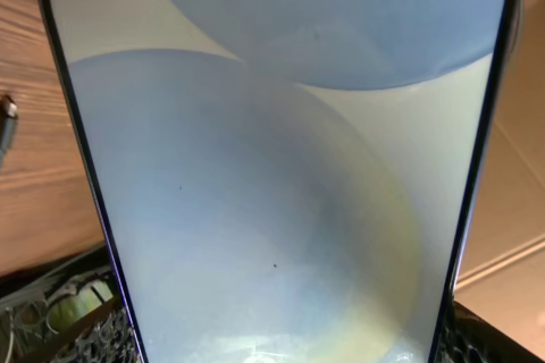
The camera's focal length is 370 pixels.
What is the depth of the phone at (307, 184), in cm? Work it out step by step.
True span ≈ 7.6 cm
Edge pixels: (91, 184), (475, 184)
Span in the image = 475 − 91 = 384 px
Distance = focal length × true span / span in the image = 370 × 7.6 / 384 = 7.3 cm
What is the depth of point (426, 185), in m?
0.07
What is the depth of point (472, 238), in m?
0.85
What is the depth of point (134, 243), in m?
0.08
